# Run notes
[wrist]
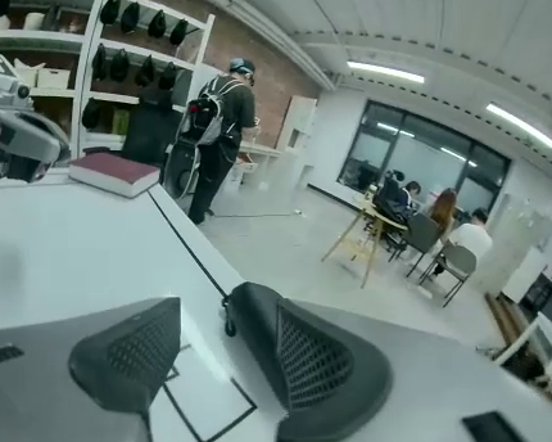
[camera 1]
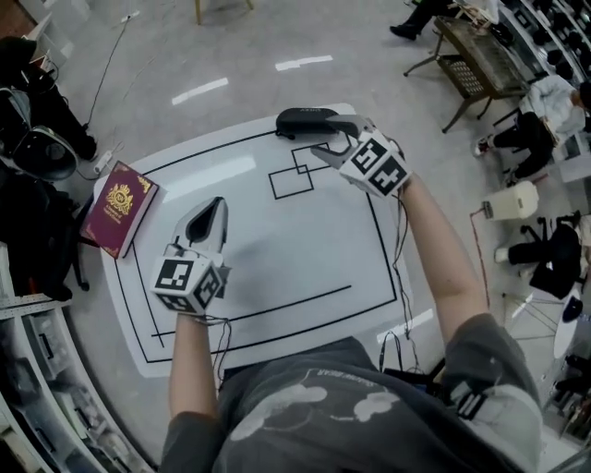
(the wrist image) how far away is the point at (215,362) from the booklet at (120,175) 0.45 meters
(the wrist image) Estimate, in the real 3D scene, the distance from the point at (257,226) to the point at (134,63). 2.12 meters
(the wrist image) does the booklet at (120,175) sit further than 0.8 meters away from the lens No
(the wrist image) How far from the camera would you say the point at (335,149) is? 4.77 meters
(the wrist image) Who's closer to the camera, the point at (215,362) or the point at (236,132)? The point at (215,362)
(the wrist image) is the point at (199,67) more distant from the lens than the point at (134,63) Yes
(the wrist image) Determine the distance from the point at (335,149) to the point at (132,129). 4.60 meters
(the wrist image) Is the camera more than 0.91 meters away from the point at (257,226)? Yes
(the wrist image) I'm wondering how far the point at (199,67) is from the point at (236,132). 0.90 meters
